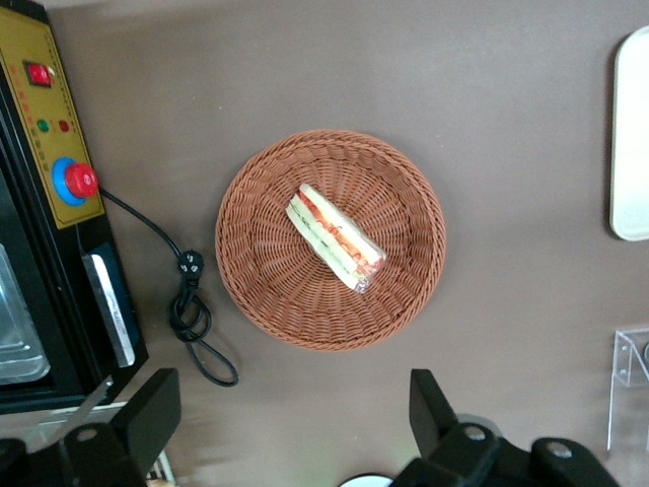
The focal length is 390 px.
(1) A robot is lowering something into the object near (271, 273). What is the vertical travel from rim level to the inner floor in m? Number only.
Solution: 0.04
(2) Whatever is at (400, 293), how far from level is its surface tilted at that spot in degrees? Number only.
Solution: 48
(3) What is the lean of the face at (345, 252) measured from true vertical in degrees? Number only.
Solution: 51
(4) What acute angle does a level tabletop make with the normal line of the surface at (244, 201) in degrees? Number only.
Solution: 30
